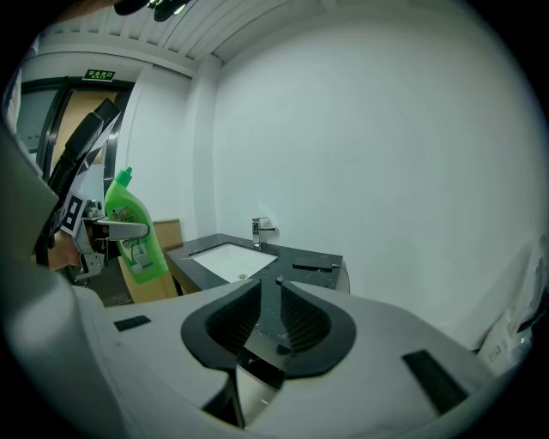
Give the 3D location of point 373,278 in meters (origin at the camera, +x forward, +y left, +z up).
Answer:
(0.503, -0.487, -0.294)

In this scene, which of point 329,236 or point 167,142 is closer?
point 329,236

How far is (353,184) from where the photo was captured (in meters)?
0.518

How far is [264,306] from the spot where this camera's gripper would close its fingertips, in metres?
0.277

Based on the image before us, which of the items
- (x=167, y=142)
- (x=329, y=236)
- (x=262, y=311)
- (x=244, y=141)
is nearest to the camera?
(x=262, y=311)

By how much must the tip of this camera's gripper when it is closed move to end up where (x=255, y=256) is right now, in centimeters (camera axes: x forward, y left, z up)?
(54.5, 8.6, -15.0)

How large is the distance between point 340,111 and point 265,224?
0.749m

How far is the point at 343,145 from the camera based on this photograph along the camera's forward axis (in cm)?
51.1

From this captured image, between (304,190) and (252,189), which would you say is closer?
(304,190)

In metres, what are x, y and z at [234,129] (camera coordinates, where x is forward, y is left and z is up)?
(0.853, 0.292, 0.666)

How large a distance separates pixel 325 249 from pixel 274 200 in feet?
1.309

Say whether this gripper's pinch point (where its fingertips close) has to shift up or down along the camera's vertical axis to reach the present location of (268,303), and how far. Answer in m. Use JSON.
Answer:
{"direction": "down", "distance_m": 0.185}

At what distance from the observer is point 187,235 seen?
1053mm

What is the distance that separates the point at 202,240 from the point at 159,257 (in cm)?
75.4

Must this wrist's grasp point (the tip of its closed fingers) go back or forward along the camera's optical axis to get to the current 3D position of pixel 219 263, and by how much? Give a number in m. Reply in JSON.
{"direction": "forward", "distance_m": 0.465}

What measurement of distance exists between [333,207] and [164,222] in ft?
4.326

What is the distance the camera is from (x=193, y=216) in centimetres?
94.7

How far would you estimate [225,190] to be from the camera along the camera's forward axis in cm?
97.7

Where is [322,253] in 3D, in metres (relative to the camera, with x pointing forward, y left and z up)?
(0.633, -0.253, -0.185)

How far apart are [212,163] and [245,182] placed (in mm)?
450

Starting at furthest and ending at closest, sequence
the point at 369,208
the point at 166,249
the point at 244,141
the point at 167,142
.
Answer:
the point at 167,142 → the point at 244,141 → the point at 166,249 → the point at 369,208

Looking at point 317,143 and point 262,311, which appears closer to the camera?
point 262,311

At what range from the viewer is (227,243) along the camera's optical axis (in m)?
0.867

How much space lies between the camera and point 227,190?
3.158 feet

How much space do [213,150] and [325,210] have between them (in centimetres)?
104.8

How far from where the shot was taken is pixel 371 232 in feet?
1.643

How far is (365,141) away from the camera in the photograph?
454 mm
